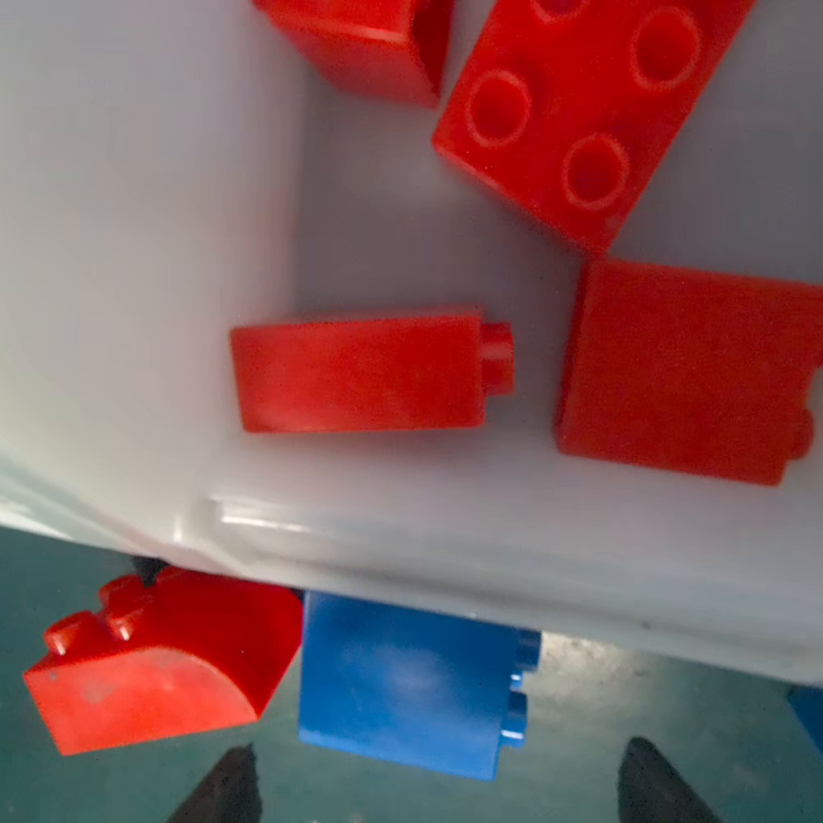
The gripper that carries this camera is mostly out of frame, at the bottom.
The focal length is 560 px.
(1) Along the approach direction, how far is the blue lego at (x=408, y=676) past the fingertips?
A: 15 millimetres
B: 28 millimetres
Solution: A
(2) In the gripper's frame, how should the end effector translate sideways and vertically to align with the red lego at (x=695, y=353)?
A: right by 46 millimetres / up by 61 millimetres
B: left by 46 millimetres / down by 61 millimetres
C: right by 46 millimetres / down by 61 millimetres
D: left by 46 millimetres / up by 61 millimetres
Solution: A
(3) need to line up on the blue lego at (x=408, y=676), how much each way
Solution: left by 2 millimetres / up by 6 millimetres
